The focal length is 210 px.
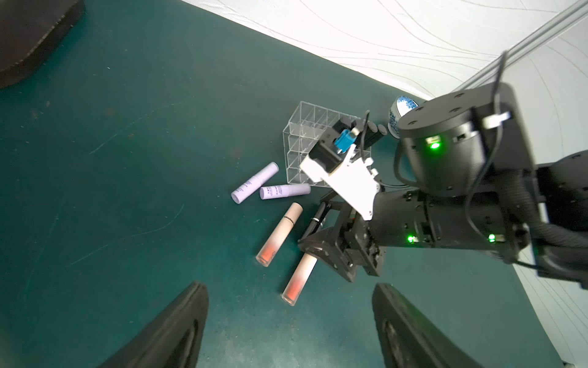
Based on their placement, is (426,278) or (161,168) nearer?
(161,168)

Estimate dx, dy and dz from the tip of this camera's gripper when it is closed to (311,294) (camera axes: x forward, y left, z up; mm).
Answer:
(181, -28, -96)

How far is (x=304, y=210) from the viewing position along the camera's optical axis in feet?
1.06

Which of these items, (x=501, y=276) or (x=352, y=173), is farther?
(x=501, y=276)

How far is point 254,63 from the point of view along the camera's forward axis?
1.300 feet

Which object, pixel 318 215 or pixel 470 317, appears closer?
pixel 318 215

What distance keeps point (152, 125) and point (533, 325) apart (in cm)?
85.4

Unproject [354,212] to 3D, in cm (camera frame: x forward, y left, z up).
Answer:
(23.8, -7.3, -3.7)

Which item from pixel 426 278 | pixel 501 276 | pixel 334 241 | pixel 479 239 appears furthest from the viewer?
pixel 501 276

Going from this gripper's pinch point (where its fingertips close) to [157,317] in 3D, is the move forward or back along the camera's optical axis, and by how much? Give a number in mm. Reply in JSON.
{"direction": "back", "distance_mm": 23}

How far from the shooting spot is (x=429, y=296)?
36.7 centimetres

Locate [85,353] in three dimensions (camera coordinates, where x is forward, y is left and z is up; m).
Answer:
(0.173, 0.173, -0.139)

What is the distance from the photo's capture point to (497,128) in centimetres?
12.7

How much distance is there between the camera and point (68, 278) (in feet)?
0.61

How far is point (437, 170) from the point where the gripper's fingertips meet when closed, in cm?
13.1

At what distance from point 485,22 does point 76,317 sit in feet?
3.00

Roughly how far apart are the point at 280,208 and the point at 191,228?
12.0cm

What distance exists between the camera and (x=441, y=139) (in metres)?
0.14

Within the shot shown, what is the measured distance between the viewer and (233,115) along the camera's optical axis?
330 millimetres

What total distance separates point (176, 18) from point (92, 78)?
0.580ft

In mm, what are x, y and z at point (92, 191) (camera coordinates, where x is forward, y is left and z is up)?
(216, 208, -13)

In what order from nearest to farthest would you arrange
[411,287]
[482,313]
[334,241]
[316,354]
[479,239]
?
[479,239] → [334,241] → [316,354] → [411,287] → [482,313]

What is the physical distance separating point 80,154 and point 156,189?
8.2 centimetres

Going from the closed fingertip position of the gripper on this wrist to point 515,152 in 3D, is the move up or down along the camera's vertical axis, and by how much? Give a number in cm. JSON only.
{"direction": "up", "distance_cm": 6.5}

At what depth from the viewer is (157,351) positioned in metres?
0.06

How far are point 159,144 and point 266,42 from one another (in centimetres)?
30.8

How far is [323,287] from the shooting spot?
11.30 inches
